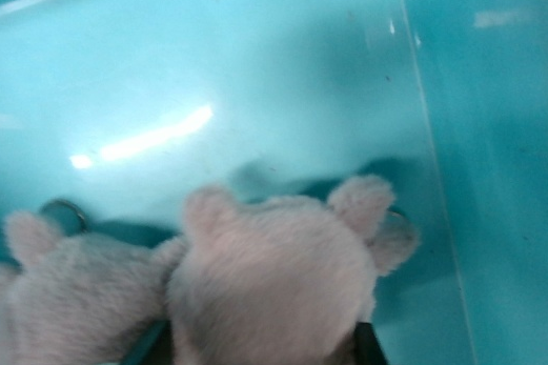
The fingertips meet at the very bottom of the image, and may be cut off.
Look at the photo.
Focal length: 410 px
Along the tool's pointing axis, how far past the tip is the blue container at (127, 76) (centimetres)? Just the number. 2.7
Left/right offset of the grey plush toy at (272, 283) with respect to the end effector (centimetres)? 0.6 right
how much to move the arm left or right and up or down so it lines up with the blue container at (127, 76)
(Unit: centimetres) 6.0 left, then 11.5 up
